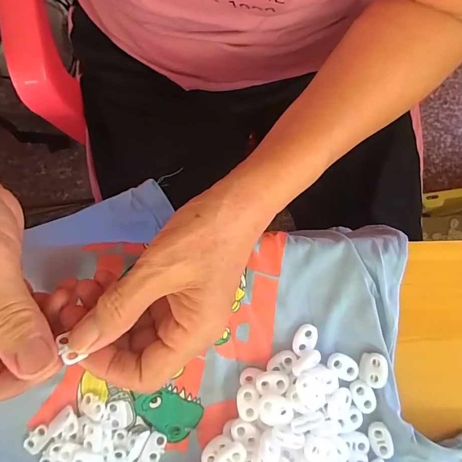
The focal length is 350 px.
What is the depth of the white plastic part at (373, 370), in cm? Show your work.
Opposite edges: (374, 352), (373, 388)
True size ≈ 2.6 cm
Size in pixels = √((374 − 373)² + (388 − 352)²) = 36 px
Distance from the camera = focal length × true size ÷ size in pixels = 350 × 2.6 ÷ 36 = 25.3 cm
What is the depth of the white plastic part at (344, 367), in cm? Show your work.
Opposite edges: (331, 354), (356, 378)
True size ≈ 2.5 cm
Size in pixels = √((356 − 331)² + (378 − 354)²) = 35 px
Distance from the camera = focal length × true size ÷ size in pixels = 350 × 2.5 ÷ 35 = 25.0 cm
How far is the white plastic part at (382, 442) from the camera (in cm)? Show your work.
Opposite edges: (375, 421), (385, 459)
True size ≈ 2.7 cm
Size in pixels = √((385 − 375)² + (459 − 421)²) = 39 px
Distance from the camera = focal length × true size ÷ size in pixels = 350 × 2.7 ÷ 39 = 24.2 cm
